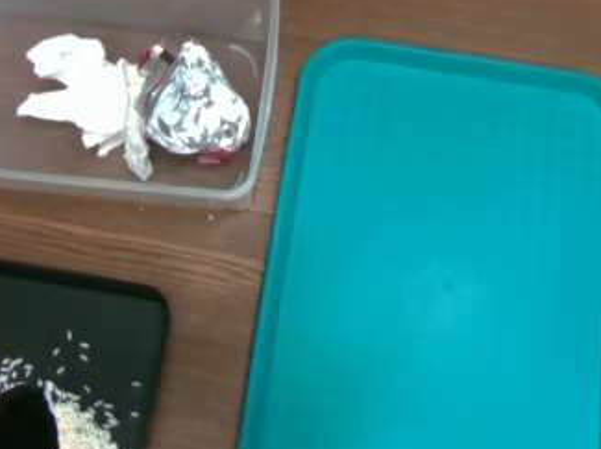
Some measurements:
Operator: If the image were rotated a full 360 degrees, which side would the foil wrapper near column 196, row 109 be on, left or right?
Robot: Left.
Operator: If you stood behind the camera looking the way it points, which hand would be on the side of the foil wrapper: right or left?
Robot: Left.
